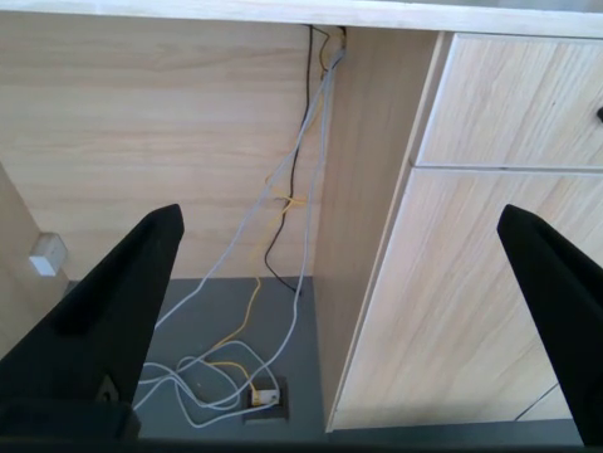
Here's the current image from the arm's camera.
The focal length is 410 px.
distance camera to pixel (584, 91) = 33.8 cm.
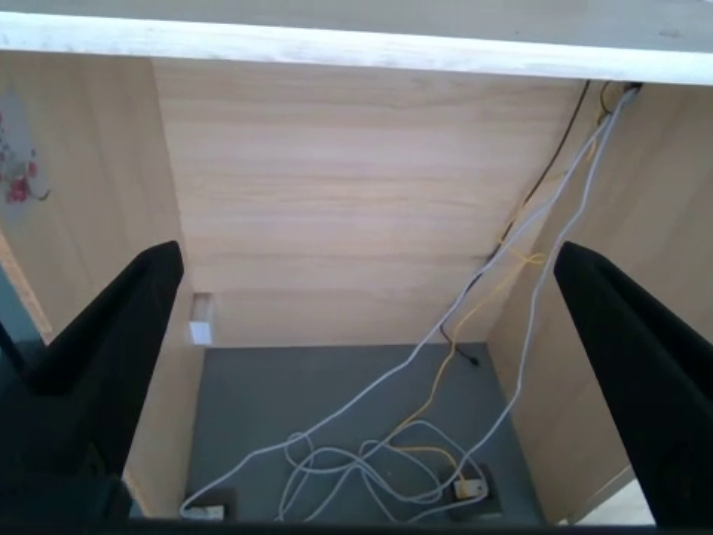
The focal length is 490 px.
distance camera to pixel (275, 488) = 102.9 cm.
